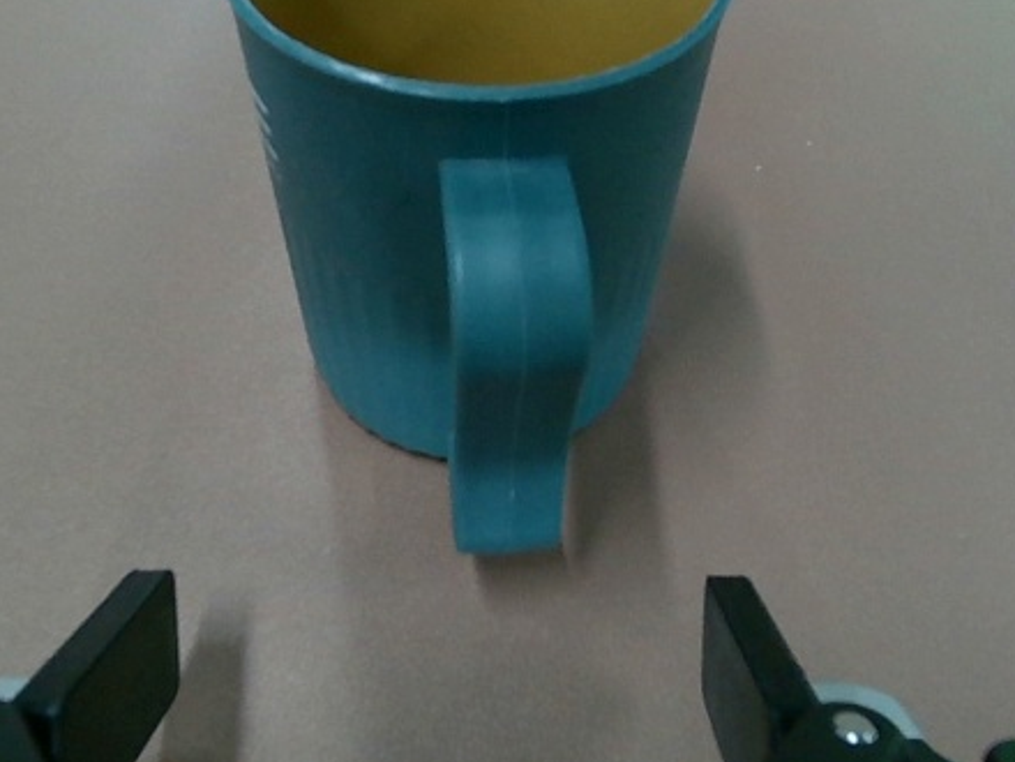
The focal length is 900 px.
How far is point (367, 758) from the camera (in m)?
0.145
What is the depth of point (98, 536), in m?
0.170
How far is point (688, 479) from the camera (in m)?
0.183
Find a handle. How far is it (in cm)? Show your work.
Position in the image: (517, 347)
Opposite edges: (452, 358), (585, 354)
Size in the image = √((585 - 452)² + (358 - 354)²) = 133 px
Actual size ≈ 1.7 cm
Depth = focal length · actual size / size in the image = 900 · 1.7 / 133 = 11.5 cm
